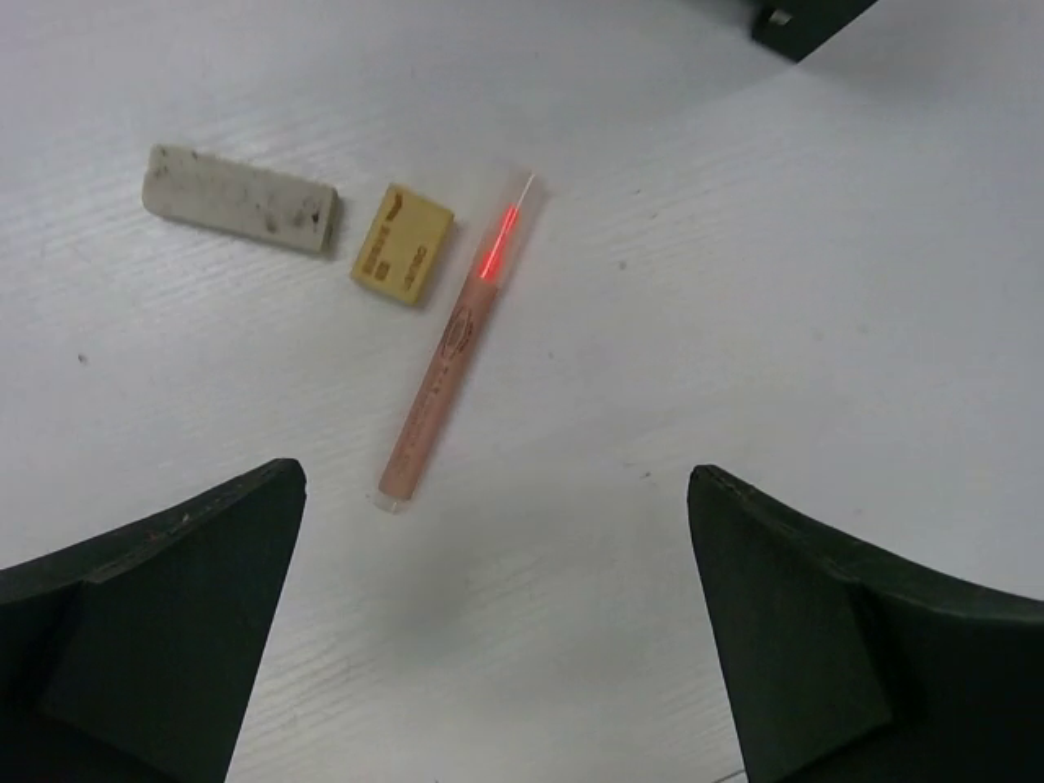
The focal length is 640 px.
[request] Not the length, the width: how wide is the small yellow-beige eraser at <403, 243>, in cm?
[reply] 2.3 cm
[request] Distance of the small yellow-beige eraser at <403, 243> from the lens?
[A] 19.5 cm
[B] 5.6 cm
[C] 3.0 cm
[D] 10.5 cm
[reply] A
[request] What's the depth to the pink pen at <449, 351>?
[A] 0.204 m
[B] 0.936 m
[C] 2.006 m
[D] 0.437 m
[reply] A
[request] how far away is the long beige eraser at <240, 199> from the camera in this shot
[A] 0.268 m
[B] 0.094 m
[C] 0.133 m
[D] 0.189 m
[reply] D
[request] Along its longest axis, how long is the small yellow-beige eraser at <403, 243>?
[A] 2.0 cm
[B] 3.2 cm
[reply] B
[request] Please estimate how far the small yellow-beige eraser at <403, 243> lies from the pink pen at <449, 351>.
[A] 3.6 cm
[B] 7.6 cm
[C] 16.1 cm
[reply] A
